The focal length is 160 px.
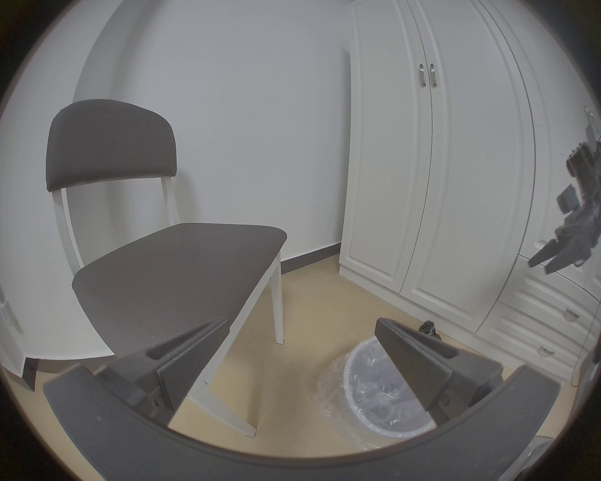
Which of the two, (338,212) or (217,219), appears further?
(338,212)

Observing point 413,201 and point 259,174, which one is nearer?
point 413,201

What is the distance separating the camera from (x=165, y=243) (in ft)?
0.931

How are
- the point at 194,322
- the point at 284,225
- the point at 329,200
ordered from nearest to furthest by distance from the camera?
the point at 194,322 → the point at 284,225 → the point at 329,200

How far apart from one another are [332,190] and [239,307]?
3.218ft

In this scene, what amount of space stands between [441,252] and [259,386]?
0.796 meters

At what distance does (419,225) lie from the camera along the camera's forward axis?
560 millimetres

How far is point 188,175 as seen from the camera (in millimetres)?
532

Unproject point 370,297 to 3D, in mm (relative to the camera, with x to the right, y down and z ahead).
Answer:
(375, 304, 798)

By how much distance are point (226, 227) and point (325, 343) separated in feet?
1.752

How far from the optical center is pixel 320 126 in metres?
0.805

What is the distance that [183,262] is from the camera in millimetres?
220

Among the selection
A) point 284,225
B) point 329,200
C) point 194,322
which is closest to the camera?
point 194,322

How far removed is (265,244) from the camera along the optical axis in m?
0.308

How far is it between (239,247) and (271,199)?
0.553 metres

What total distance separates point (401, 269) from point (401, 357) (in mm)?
727

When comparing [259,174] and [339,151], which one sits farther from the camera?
[339,151]

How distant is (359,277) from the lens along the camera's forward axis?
87.9 cm

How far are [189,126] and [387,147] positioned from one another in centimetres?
81.6

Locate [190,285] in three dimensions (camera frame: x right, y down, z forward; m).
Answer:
(-0.136, 0.055, 0.172)

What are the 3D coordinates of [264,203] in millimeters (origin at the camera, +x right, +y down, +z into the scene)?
(-175, -186, 773)

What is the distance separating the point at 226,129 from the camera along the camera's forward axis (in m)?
0.551

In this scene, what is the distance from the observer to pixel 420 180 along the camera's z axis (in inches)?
20.46
